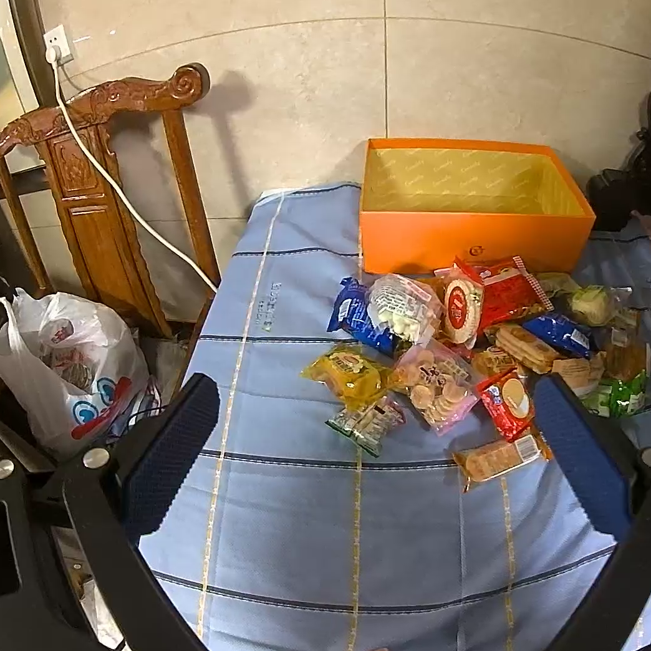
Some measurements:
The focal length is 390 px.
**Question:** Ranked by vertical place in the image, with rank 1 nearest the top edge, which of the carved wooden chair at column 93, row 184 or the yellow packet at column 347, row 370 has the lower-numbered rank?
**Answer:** The carved wooden chair.

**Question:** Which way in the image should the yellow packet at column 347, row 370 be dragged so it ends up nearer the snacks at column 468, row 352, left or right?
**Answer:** Right.

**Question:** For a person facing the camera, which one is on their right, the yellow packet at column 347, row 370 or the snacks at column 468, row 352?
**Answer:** The yellow packet.

